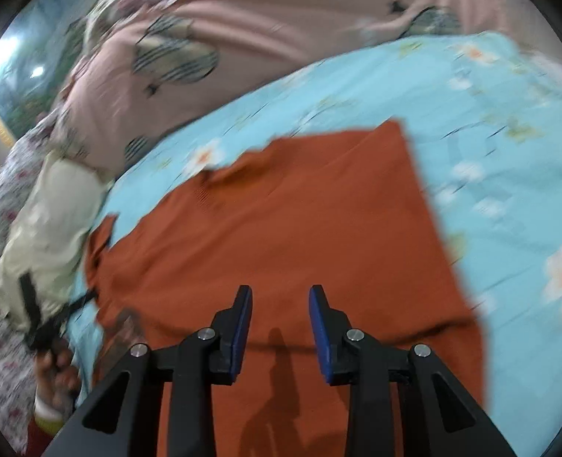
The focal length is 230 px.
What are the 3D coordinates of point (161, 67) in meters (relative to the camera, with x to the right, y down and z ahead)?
(-0.256, -0.348, 0.349)

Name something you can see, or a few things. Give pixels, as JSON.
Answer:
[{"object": "flowered fabric", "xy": [8, 197]}]

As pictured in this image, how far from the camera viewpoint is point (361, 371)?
0.06 meters

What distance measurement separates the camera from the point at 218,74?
1.260 ft

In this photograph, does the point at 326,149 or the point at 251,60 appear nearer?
the point at 326,149

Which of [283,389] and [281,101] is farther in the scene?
[281,101]

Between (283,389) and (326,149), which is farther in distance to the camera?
(326,149)

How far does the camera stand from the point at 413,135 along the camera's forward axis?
0.652 ft

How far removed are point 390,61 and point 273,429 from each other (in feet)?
1.59

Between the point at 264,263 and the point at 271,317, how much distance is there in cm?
5.3

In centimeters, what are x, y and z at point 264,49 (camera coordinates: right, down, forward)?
(-3.2, -34.9, 34.2)

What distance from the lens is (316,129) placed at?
0.27m

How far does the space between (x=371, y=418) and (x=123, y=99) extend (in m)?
0.66

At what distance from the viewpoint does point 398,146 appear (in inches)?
7.24

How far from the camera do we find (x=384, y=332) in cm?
11.9

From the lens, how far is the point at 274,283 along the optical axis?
18.6 centimetres

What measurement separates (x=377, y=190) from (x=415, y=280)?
0.08 meters

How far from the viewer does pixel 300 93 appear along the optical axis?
33.9cm
